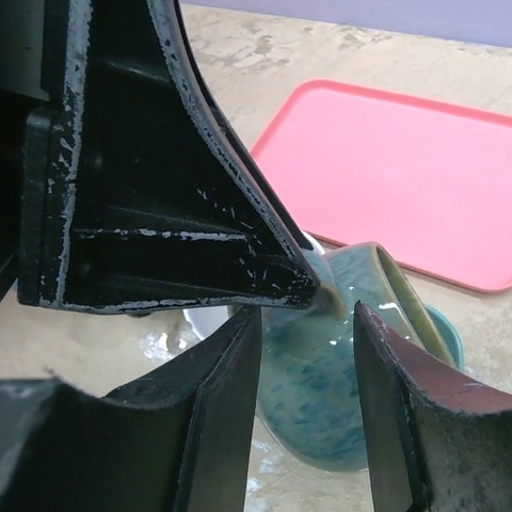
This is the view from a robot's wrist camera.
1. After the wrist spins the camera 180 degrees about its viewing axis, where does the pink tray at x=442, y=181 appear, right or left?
left
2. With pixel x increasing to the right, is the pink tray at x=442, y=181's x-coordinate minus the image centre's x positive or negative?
positive
